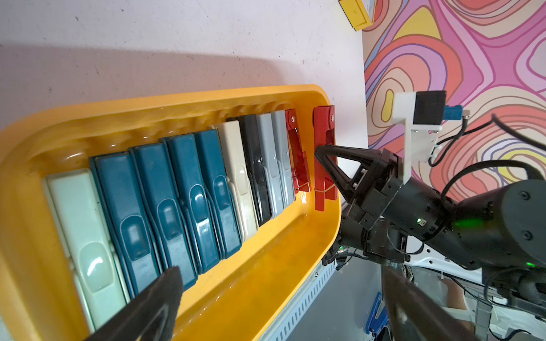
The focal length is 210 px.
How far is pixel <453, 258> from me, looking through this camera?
215 millimeters
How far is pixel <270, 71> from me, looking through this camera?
318 millimeters
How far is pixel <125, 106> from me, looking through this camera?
132 millimeters
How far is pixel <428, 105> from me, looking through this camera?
203 millimeters
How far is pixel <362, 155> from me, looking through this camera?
247 millimeters
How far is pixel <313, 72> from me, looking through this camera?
405 millimeters
